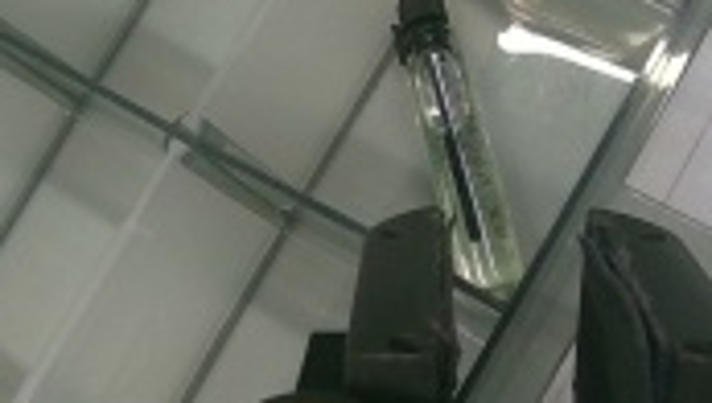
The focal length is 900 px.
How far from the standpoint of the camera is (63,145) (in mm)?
171

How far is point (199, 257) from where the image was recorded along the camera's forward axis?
0.14m

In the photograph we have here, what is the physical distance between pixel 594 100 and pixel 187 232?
69 mm

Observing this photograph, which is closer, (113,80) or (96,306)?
(96,306)

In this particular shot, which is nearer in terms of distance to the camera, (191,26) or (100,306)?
(100,306)

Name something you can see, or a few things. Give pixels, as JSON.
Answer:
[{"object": "small glass vial", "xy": [458, 145]}]

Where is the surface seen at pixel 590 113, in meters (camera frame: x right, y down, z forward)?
(0.039, -0.015, 0.146)

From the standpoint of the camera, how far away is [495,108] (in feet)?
0.49

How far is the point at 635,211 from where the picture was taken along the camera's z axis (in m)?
0.14

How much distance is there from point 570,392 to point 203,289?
0.195ft

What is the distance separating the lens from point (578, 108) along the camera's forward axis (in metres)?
0.15

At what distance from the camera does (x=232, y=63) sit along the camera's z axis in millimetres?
121

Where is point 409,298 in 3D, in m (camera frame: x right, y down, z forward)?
(0.005, 0.009, 0.083)

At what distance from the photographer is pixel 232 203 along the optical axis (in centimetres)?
13.6

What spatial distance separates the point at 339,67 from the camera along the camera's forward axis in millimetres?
146

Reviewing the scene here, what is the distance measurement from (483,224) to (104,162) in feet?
0.23

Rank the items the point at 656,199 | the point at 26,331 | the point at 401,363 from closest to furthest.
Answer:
the point at 401,363
the point at 656,199
the point at 26,331
